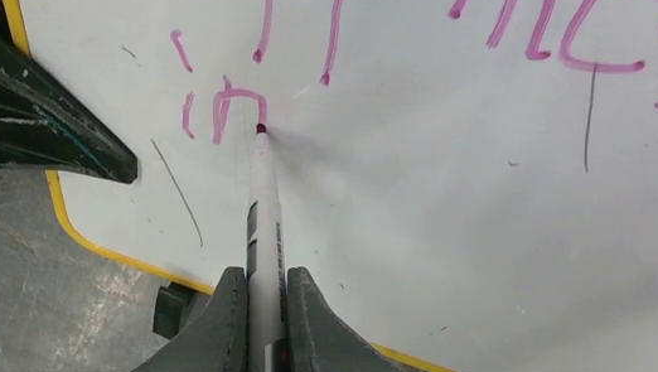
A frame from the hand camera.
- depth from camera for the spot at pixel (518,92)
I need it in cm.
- ~15.2 cm.
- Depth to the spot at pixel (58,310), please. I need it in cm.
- ~26.6 cm.
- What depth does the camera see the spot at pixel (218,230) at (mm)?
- ~219 mm.
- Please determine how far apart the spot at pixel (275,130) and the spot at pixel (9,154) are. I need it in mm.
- ~108 mm.
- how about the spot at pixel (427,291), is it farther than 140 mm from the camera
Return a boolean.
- True
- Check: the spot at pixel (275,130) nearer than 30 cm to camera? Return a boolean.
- True
